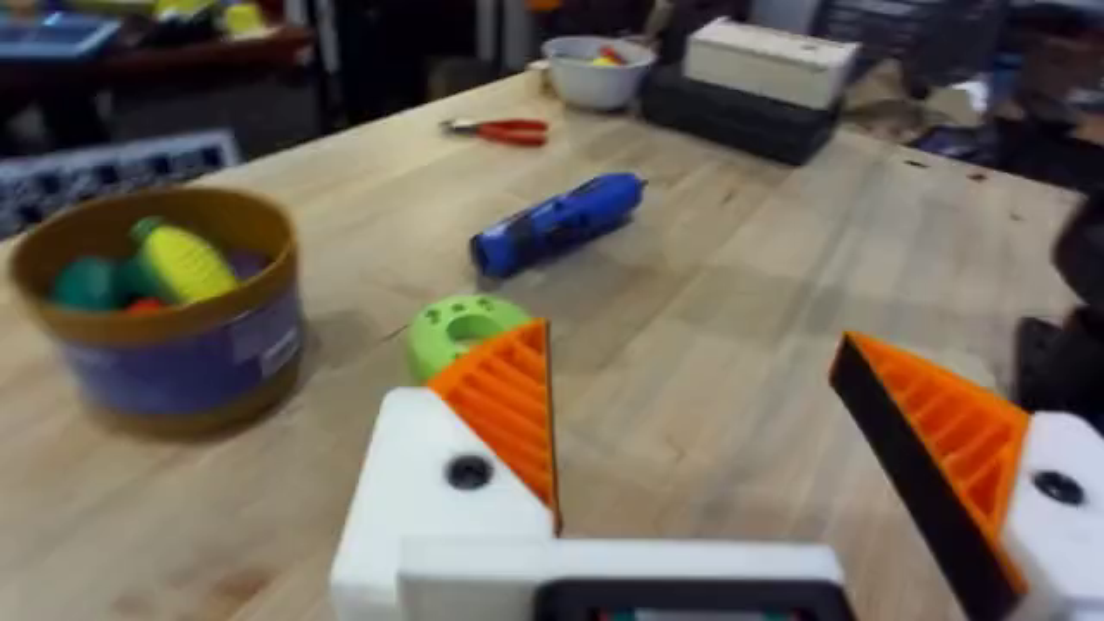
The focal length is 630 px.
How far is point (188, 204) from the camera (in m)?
0.40
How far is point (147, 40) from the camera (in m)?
1.30
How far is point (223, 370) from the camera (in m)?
0.33
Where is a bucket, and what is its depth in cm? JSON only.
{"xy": [185, 368], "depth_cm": 32.0}
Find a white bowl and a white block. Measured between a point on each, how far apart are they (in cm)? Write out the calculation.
White bowl: at (595, 87), depth: about 83.4 cm
White block: at (780, 66), depth: about 76.8 cm
Offset in the image plane: about 22.1 cm
Depth offset = 83.4 - 76.8 = 6.6 cm
Straight-line distance = sqrt(offset in the image plane^2 + depth offset^2) = sqrt(22.1^2 + 6.6^2) = 23.1 cm
